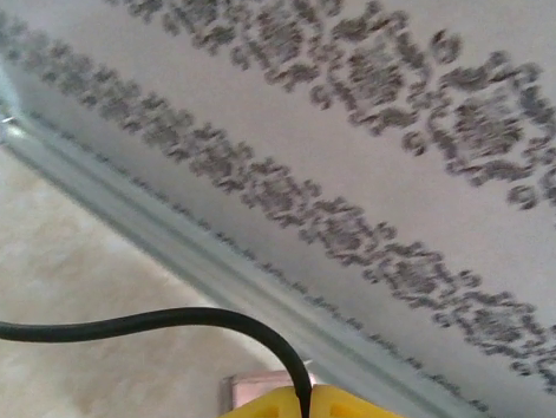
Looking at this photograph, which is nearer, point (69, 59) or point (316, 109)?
point (316, 109)

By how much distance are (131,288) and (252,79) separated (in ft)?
0.661

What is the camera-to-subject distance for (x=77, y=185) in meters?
0.483

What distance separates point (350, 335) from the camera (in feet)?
1.332

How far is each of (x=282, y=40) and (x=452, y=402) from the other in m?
0.307

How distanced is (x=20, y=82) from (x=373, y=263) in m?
0.450

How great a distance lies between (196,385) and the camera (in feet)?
1.093

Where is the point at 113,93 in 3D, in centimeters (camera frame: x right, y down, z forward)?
(-14.3, -10.0, 41.9)

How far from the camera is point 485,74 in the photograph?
0.637 ft

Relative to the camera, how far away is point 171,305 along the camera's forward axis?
14.76 inches

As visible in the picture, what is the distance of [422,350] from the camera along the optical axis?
0.359 meters

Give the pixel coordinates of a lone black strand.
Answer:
(98, 330)

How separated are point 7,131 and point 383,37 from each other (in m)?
0.499

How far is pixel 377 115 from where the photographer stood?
0.806ft

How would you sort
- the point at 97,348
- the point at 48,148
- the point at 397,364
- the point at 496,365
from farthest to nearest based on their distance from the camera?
the point at 48,148, the point at 397,364, the point at 97,348, the point at 496,365

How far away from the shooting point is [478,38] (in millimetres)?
187

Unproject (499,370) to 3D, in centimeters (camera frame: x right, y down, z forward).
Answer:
(15.6, 11.3, 31.1)

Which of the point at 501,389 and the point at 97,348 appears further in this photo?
the point at 97,348
